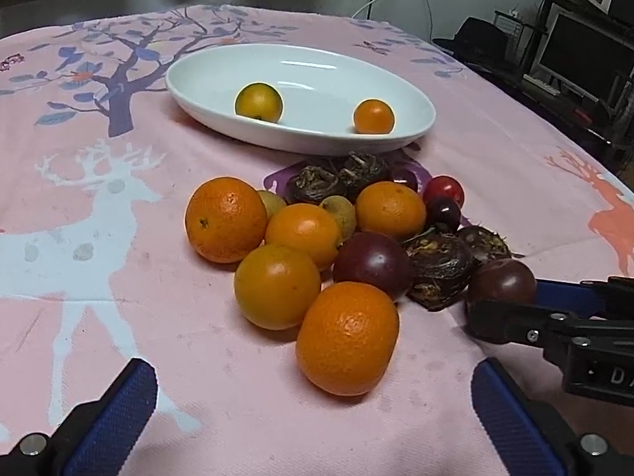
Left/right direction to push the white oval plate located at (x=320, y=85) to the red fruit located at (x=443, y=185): right.
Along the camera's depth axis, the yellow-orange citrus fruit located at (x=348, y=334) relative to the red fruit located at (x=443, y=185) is closer.
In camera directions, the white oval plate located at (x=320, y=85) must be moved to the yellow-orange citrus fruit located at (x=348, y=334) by 5 mm to the right, 219 mm down and 273 mm back.
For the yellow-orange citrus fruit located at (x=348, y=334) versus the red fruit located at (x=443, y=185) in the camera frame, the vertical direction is down.
